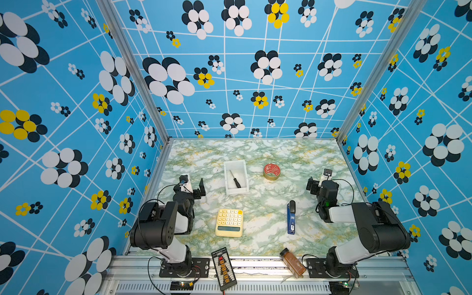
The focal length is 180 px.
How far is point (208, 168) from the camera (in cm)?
107.9
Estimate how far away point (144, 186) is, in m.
1.033
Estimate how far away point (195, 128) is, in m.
1.214
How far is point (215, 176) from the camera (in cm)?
104.2
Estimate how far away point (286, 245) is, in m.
0.810
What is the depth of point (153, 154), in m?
1.150
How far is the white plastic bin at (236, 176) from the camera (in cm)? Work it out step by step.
Endpoints: (225, 177), (246, 175)
Actual size ≈ 12.4 cm
Size in pixels = √((246 − 225)² + (177 − 175)²) = 21 px
Distance = focal length × actual size / size in pixels = 180 × 12.4 / 21 = 106.3 cm
